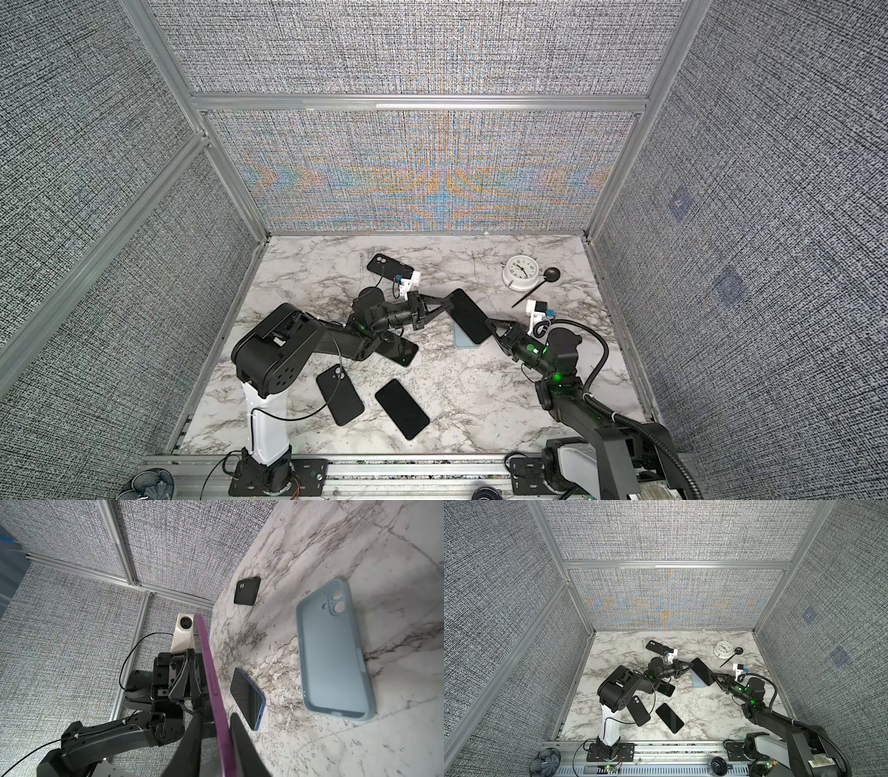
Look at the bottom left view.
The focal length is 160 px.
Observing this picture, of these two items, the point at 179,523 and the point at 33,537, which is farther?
the point at 33,537

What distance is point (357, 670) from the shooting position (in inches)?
6.22

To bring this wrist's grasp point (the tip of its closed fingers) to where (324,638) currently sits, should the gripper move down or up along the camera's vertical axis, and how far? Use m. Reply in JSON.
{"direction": "up", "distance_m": 0.045}

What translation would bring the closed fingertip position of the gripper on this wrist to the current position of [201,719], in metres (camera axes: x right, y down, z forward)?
(-0.008, -0.004, -0.006)

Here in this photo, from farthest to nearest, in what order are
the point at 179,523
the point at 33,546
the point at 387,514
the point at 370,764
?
the point at 33,546 > the point at 179,523 > the point at 387,514 > the point at 370,764

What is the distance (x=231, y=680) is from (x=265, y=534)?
400 millimetres

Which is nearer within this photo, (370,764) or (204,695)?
(370,764)

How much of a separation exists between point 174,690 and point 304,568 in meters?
0.274

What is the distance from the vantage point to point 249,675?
1.207 ft

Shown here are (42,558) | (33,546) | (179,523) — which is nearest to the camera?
(179,523)

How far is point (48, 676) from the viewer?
0.682 metres

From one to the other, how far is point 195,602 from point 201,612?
0.203 feet

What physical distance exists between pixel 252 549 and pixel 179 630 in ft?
1.232

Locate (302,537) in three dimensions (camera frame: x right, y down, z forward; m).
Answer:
(0.156, -0.161, 0.278)

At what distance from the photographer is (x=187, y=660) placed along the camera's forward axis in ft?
0.659

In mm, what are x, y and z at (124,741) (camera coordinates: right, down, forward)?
(-182, 202, 309)

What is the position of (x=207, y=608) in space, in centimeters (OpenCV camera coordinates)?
(-5.2, -15.0, 98.4)

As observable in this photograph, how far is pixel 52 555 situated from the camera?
0.754m

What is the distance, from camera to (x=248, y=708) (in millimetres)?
331

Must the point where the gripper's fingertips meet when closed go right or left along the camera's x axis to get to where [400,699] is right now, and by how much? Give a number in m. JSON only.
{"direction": "right", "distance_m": 0.153}

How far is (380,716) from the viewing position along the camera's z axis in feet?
0.449

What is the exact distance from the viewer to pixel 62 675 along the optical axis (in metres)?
0.698

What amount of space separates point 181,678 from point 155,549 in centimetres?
61.9

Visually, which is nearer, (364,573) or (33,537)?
(364,573)

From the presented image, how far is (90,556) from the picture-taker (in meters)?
0.724

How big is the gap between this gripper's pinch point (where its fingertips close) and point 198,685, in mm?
125

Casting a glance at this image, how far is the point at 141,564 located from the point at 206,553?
0.336 metres
